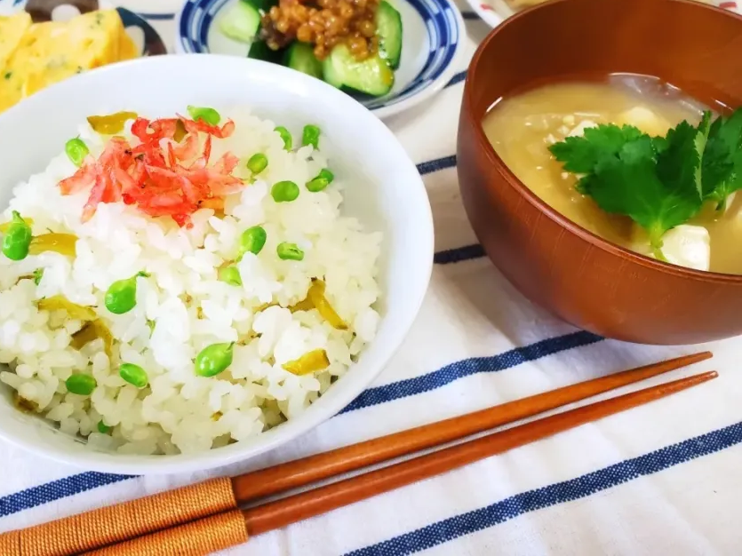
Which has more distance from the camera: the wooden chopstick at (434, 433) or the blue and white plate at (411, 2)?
Between the blue and white plate at (411, 2) and the wooden chopstick at (434, 433), the greater distance from the camera belongs to the blue and white plate.
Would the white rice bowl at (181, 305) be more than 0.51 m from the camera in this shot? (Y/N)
N
